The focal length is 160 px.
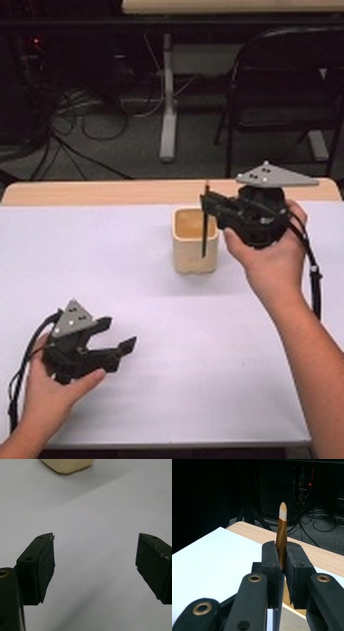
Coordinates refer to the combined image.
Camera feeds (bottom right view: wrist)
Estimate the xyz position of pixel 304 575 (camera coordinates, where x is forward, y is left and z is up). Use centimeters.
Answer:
(7.4, -2.3, -1.5)

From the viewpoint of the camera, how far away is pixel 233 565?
17.85 inches

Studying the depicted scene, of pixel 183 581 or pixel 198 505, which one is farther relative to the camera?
pixel 198 505

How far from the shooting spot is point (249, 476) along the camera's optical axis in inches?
56.21

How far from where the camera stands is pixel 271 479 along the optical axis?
5.033 ft

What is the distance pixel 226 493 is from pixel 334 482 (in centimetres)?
115.8

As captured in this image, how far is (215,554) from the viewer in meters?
0.502

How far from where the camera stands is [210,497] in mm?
1346

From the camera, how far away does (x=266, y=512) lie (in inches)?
71.79

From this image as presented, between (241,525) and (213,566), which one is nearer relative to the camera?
(213,566)

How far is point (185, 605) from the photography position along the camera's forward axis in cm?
36.9

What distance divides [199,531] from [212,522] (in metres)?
0.147

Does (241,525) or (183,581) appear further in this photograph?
(241,525)

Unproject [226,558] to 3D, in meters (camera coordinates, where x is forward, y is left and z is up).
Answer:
(0.479, 0.096, -0.042)

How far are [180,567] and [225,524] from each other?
1.140m

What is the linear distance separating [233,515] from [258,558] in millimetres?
1260

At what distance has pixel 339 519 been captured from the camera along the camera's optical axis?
1735 millimetres
